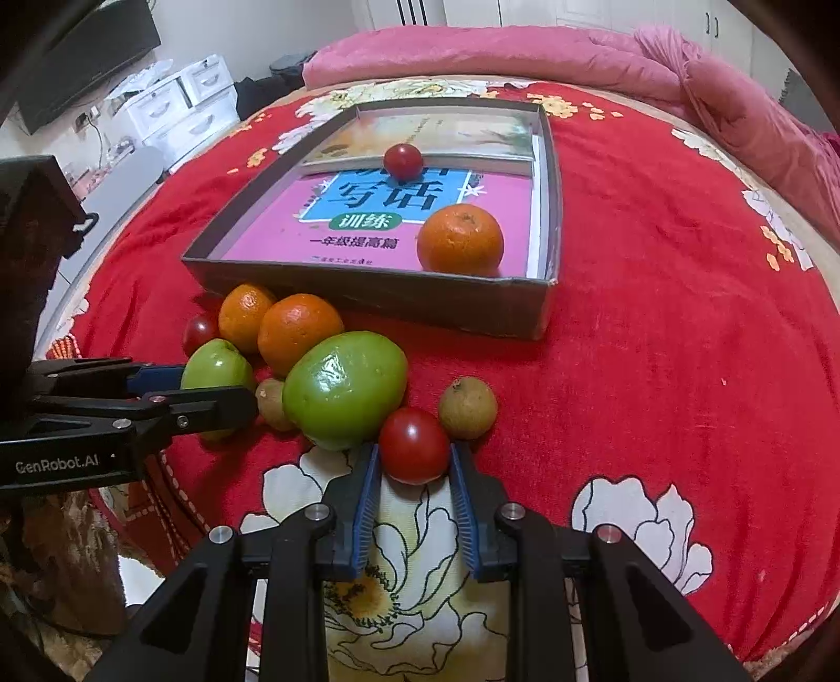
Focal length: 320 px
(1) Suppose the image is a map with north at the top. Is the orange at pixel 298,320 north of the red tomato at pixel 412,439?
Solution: Yes
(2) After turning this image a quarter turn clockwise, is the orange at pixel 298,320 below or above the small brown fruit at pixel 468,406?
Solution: Above
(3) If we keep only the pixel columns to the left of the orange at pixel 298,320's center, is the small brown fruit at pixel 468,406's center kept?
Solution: No
